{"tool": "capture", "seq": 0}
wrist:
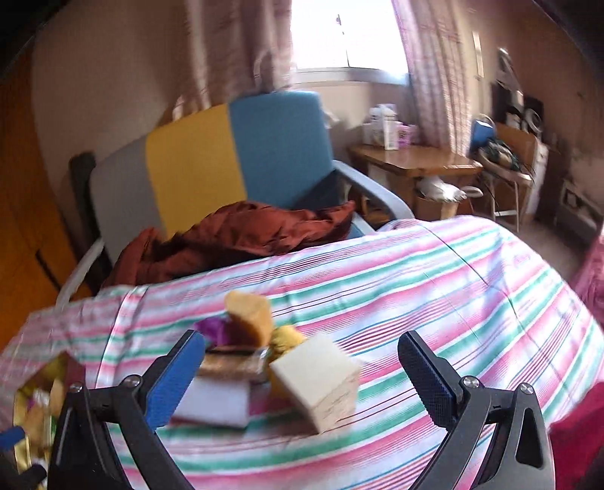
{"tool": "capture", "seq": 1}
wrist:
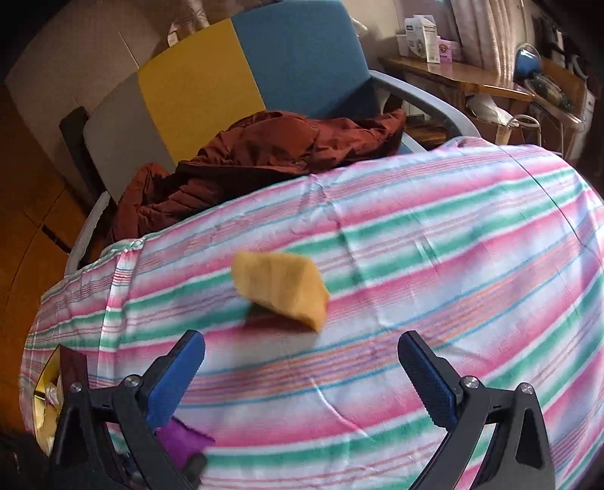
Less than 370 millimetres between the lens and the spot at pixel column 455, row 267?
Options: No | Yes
Yes
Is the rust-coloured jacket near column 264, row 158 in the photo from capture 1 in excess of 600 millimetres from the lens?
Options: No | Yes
No
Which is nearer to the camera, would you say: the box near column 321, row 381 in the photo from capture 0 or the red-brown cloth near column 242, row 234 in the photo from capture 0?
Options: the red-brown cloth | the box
the box
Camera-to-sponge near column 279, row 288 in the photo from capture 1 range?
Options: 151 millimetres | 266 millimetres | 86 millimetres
151 millimetres
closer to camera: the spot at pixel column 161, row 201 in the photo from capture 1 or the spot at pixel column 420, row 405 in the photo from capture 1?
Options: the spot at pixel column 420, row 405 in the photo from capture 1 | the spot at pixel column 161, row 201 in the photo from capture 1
the spot at pixel column 420, row 405 in the photo from capture 1
